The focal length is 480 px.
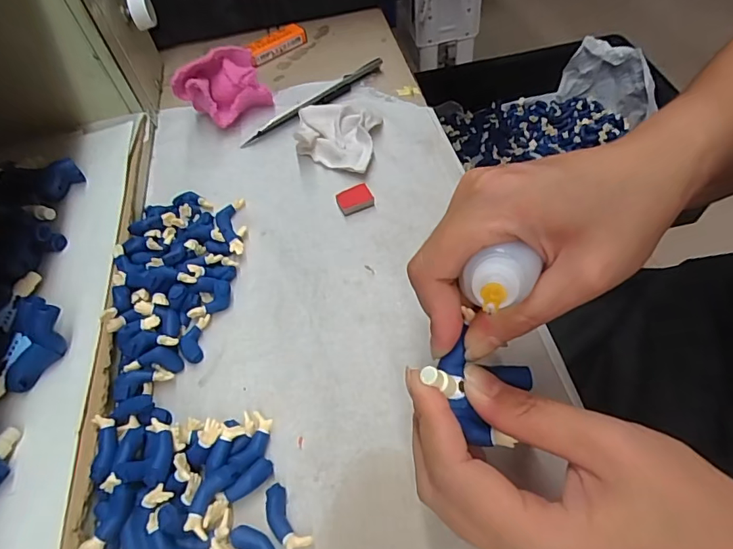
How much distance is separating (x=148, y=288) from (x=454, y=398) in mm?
185

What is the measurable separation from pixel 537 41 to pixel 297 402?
2544 millimetres

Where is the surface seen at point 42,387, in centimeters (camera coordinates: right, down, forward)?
(-16.3, 5.7, 24.0)

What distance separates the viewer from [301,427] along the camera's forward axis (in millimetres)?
234

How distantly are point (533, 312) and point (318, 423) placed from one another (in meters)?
0.120

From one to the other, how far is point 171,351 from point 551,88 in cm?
67.4

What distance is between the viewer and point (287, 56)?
17.30 inches

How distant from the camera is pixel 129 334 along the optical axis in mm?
258

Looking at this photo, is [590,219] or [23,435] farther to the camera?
[23,435]

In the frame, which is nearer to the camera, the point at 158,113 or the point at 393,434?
the point at 393,434

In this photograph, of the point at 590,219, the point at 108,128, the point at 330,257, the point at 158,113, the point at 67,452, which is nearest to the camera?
the point at 590,219

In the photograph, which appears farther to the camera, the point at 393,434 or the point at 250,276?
the point at 250,276

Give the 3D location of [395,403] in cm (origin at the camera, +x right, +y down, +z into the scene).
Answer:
(1.4, 6.4, 23.6)

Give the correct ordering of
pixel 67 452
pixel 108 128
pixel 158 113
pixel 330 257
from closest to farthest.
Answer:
pixel 67 452
pixel 330 257
pixel 108 128
pixel 158 113

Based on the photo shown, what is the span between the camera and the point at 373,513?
0.206 meters

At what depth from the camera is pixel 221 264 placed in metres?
0.290

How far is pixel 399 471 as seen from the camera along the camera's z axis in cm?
21.5

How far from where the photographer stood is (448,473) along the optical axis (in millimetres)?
151

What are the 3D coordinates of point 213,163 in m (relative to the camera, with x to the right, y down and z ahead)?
(-0.116, -0.085, 0.361)

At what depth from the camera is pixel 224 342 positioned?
0.875 feet

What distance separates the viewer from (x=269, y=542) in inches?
7.90

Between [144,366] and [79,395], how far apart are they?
0.103ft

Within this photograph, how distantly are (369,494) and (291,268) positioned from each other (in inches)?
5.44
